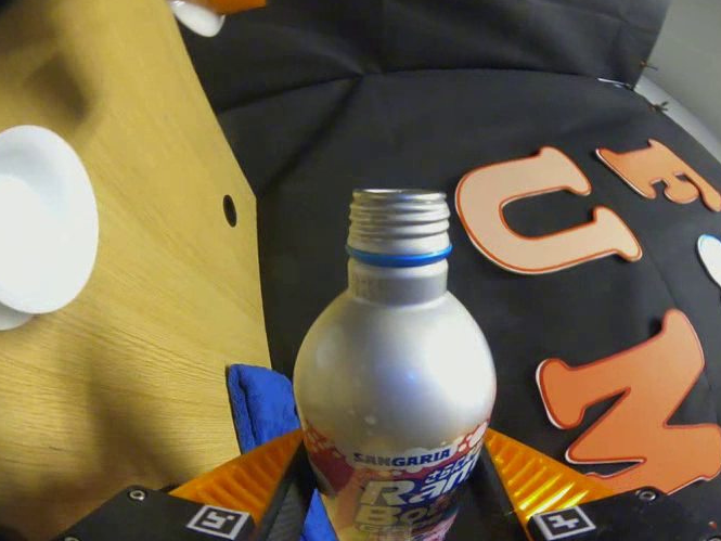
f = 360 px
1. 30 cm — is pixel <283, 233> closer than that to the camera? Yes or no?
no
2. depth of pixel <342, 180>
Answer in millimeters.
Estimated at 595 mm.
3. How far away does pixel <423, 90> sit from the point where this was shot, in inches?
About 24.7 in.
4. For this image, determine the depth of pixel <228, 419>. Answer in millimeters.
That's 288 mm.
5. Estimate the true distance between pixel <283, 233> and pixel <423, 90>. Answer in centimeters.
roughly 44.0 cm
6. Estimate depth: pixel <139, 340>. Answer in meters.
Its depth is about 0.206 m.
